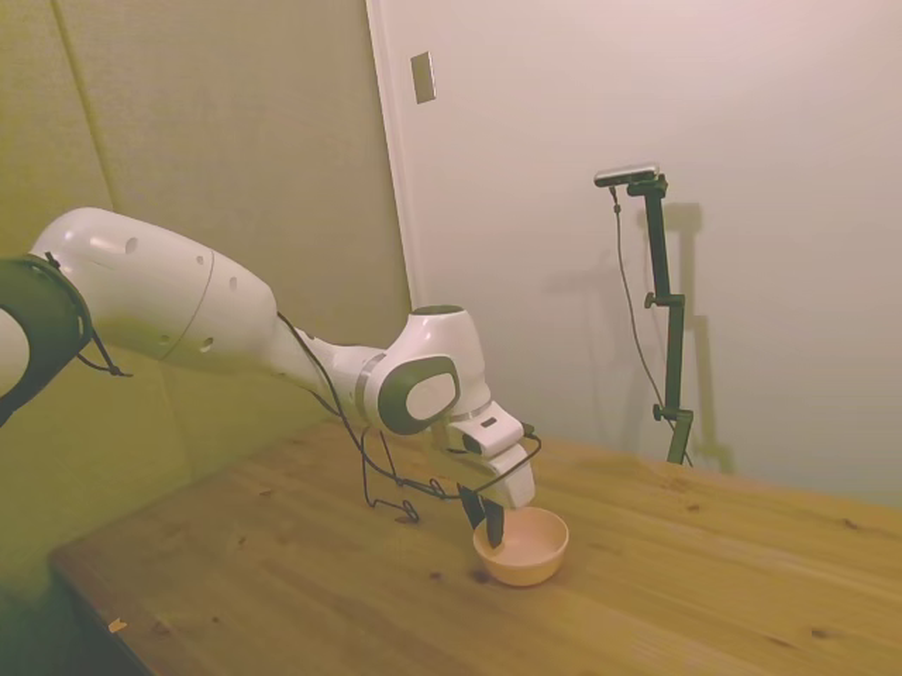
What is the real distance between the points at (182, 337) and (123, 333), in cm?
4.2
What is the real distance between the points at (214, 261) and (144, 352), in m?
0.096
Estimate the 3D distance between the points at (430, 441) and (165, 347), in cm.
42.0
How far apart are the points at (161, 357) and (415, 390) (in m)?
0.252
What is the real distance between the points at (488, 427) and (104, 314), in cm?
42.0
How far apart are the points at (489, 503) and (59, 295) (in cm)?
53.6
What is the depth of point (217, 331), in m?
0.461
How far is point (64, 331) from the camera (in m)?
0.368
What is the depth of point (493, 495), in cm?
69.8
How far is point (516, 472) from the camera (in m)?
0.664
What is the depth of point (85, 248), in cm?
40.6
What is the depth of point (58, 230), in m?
0.408
